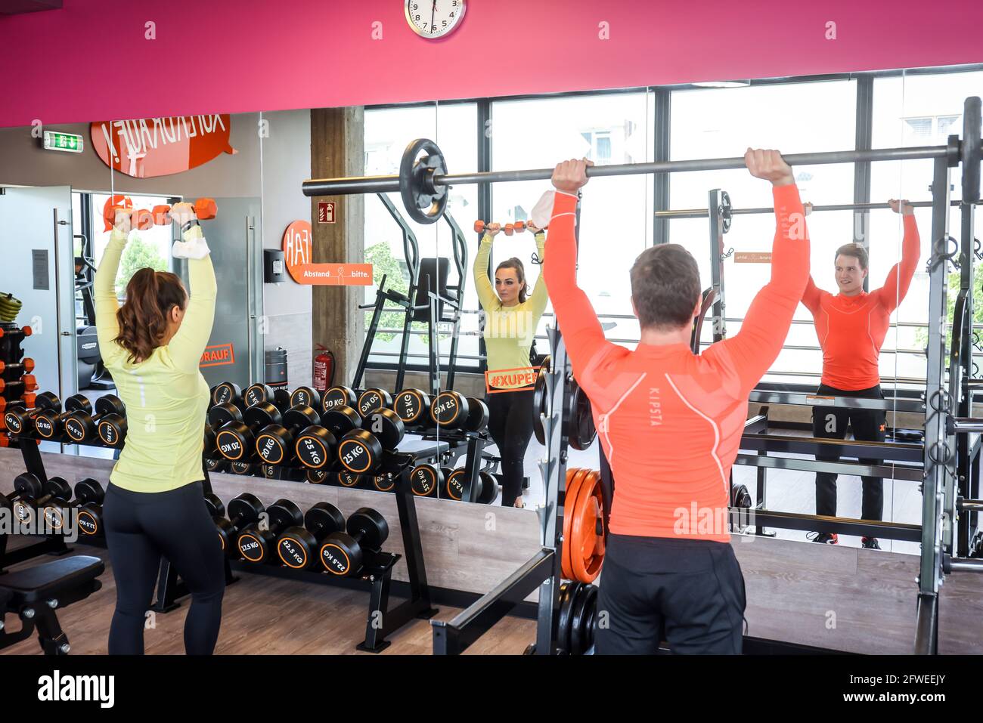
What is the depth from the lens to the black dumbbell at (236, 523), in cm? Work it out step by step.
Opposite edges: (239, 494), (239, 558)
Actual size across the line of sight ≈ 28.9 cm
Apparent size = 558 - 494 = 64 px
Focal length ≈ 830 px
Distance = focal length * actual size / apparent size = 830 * 28.9 / 64 = 374.8 cm
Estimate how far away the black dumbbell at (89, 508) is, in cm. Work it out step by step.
Opposite edges: (90, 478), (90, 538)
Actual size across the line of sight ≈ 29.6 cm
Apparent size = 538 - 478 = 60 px
Distance = focal length * actual size / apparent size = 830 * 29.6 / 60 = 409.5 cm
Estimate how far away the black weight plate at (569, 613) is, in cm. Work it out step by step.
Opposite edges: (570, 581), (561, 653)
Actual size across the line of sight ≈ 18.5 cm
Apparent size = sqrt((570 - 561)^2 + (653 - 581)^2) = 73 px
Distance = focal length * actual size / apparent size = 830 * 18.5 / 73 = 210.3 cm
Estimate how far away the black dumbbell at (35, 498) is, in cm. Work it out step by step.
Opposite edges: (8, 495), (72, 495)
Actual size across the line of sight ≈ 32.5 cm
Apparent size = 72 - 8 = 64 px
Distance = focal length * actual size / apparent size = 830 * 32.5 / 64 = 421.5 cm
